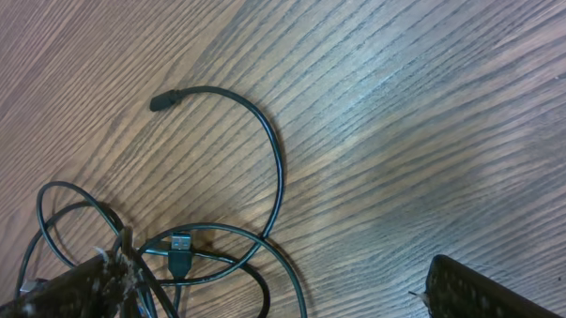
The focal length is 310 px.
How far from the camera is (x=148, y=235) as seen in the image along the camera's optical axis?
256 mm

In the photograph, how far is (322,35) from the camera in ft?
0.633

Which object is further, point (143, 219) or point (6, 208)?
point (6, 208)

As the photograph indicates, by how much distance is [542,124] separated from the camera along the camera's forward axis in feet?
0.532

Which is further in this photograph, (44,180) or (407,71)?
(44,180)

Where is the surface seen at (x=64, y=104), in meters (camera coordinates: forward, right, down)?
(0.271, -0.198, -0.049)

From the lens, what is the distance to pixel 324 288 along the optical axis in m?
0.212

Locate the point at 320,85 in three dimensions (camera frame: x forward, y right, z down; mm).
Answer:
(197, 24, -47)

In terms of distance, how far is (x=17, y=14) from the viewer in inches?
10.93

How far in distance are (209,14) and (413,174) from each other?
176 mm

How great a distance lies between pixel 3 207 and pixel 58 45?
0.187 m

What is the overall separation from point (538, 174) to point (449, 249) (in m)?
0.064

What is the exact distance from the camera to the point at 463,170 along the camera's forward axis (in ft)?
0.579

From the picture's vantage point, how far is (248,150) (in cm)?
21.8

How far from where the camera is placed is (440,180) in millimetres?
181

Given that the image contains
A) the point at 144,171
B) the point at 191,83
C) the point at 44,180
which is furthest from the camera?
the point at 44,180

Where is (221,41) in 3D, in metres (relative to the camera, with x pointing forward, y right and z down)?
(0.216, -0.043, -0.083)

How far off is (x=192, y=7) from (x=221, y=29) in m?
0.030

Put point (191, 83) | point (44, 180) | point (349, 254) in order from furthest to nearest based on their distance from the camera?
point (44, 180)
point (191, 83)
point (349, 254)

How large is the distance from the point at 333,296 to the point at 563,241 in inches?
5.34

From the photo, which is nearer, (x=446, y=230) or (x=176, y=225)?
(x=446, y=230)

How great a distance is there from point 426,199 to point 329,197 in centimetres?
5.9

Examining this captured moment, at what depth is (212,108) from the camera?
22.4 cm
